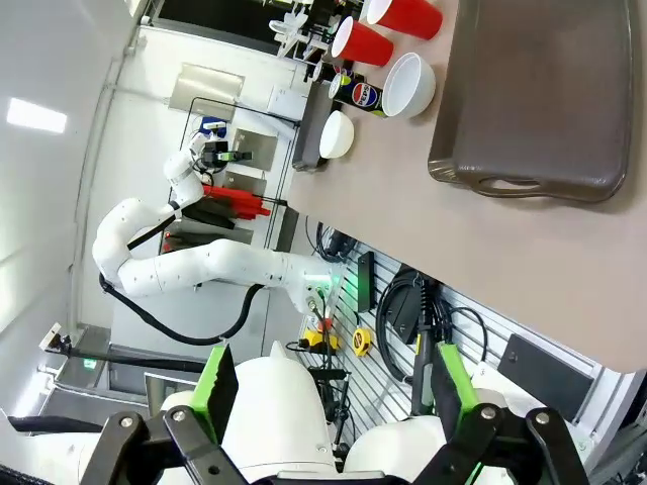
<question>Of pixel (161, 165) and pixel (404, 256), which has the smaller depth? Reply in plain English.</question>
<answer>Pixel (404, 256) is in front.</answer>
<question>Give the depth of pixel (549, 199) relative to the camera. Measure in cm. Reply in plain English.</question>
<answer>Close to 31.1 centimeters.</answer>
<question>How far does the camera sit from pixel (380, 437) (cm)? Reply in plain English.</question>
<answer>The camera is 33.7 centimeters from pixel (380, 437).</answer>
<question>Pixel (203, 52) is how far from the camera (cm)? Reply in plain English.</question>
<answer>Estimated at 386.9 centimeters.</answer>
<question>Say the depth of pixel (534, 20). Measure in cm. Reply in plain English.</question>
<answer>32.6 centimeters or so.</answer>
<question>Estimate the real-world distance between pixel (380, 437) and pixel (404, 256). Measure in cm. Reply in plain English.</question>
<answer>roughly 27.9 centimeters</answer>
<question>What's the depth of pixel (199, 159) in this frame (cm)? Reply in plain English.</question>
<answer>About 108.0 centimeters.</answer>
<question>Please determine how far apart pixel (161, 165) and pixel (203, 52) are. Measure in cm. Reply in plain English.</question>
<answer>Roughly 149.8 centimeters in a straight line.</answer>
